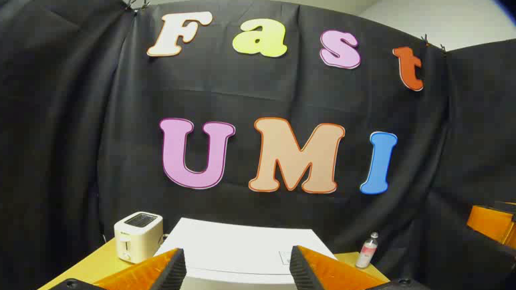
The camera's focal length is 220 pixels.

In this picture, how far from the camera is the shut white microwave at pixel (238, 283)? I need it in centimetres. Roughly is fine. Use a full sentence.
Seen from the camera, the shut white microwave at pixel (238, 283) lies at a depth of 28 cm.
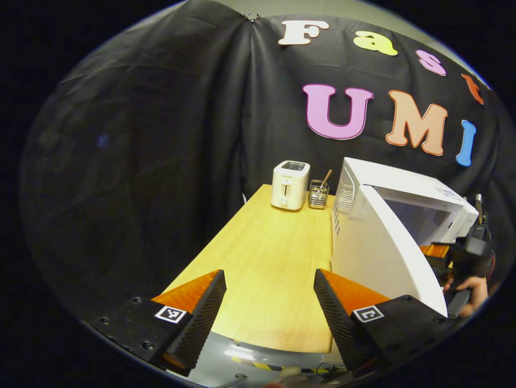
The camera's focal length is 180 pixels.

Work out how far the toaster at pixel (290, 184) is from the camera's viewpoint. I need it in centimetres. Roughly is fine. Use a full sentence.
The distance between the lens and the toaster at pixel (290, 184) is 58 cm.
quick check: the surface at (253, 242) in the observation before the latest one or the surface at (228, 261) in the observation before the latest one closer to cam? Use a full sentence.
Depth-wise, of the surface at (253, 242) in the observation before the latest one and the surface at (228, 261) in the observation before the latest one, the nearer is the surface at (228, 261) in the observation before the latest one.
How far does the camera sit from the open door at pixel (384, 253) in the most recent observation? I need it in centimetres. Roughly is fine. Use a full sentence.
The open door at pixel (384, 253) in the most recent observation appears at a camera distance of 16 cm.
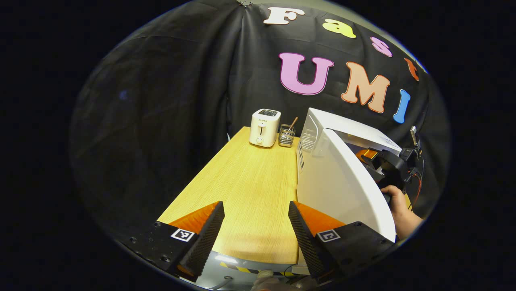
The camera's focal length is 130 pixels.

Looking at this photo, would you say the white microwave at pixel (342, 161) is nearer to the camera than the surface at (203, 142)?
Yes
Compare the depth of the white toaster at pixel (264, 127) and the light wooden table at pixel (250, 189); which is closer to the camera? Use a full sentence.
Comparing how far the white toaster at pixel (264, 127) and the light wooden table at pixel (250, 189) are from the camera, the nearer is the light wooden table.
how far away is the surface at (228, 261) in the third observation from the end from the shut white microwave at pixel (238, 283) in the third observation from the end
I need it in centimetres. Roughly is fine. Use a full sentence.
Taking depth into account, the shut white microwave at pixel (238, 283) in the third observation from the end and the surface at (228, 261) in the third observation from the end are 7 cm apart.
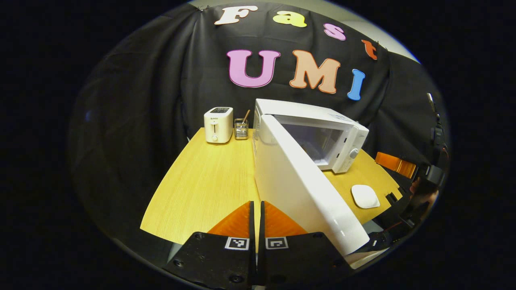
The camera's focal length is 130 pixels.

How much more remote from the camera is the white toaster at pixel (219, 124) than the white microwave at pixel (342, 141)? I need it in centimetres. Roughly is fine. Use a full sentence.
The depth gap between the white microwave at pixel (342, 141) and the farther white toaster at pixel (219, 124) is 16 cm.
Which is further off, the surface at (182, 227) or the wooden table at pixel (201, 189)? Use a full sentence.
Of the two, the surface at (182, 227) and the wooden table at pixel (201, 189), the farther is the wooden table at pixel (201, 189).
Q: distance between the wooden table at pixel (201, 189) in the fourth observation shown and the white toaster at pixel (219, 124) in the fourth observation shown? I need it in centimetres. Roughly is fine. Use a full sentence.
The estimated distance from the white toaster at pixel (219, 124) in the fourth observation shown to the wooden table at pixel (201, 189) in the fourth observation shown is 34 cm.
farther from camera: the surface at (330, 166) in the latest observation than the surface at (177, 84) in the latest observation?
No
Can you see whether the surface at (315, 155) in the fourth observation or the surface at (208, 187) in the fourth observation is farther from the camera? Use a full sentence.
For the surface at (315, 155) in the fourth observation versus the surface at (208, 187) in the fourth observation, the deeper object is the surface at (315, 155) in the fourth observation.
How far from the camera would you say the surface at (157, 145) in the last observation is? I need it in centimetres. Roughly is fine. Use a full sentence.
The z-distance from the camera to the surface at (157, 145) in the last observation is 56 cm.
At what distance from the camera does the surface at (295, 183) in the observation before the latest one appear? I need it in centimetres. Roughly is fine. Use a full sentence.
The surface at (295, 183) in the observation before the latest one sits 41 cm from the camera.
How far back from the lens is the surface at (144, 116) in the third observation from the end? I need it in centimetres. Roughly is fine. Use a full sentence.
The surface at (144, 116) in the third observation from the end sits 35 cm from the camera.
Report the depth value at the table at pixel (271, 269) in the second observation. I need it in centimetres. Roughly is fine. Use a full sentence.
The table at pixel (271, 269) in the second observation appears at a camera distance of 36 cm.
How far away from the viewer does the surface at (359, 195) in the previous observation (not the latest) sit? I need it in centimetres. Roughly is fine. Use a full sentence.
The surface at (359, 195) in the previous observation (not the latest) is at a depth of 12 cm.
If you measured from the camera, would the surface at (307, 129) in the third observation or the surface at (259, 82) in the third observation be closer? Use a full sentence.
Of the surface at (307, 129) in the third observation and the surface at (259, 82) in the third observation, the camera is closer to the surface at (307, 129) in the third observation.
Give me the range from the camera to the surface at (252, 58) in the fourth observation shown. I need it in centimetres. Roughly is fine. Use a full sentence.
The range from the camera to the surface at (252, 58) in the fourth observation shown is 59 cm.
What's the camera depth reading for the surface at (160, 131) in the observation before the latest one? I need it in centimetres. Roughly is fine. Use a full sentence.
The distance between the lens and the surface at (160, 131) in the observation before the latest one is 38 cm.
